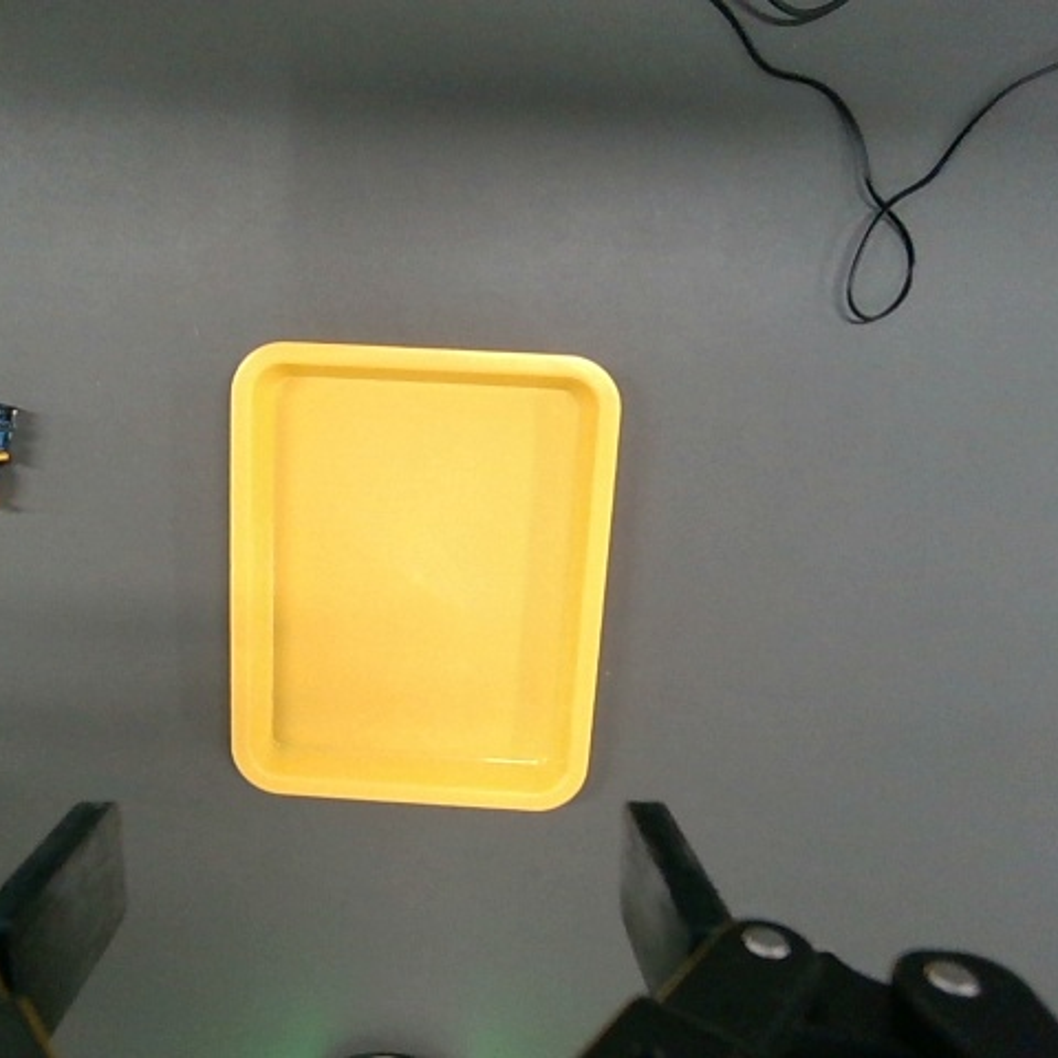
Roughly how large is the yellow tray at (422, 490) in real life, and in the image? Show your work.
True size ≈ 33.4 cm
Edges: (406, 800), (428, 351)
Apparent size = √((428 − 406)² + (800 − 351)²) = 450 px
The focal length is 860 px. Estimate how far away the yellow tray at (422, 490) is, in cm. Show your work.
Depth = focal length × true size / apparent size = 860 × 33.4 / 450 = 63.8 cm
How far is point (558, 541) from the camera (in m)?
0.623
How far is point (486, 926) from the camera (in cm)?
68.9
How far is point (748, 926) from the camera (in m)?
0.109
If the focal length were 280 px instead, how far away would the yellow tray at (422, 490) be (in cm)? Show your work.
Depth = focal length × true size / apparent size = 280 × 33.4 / 450 = 20.8 cm
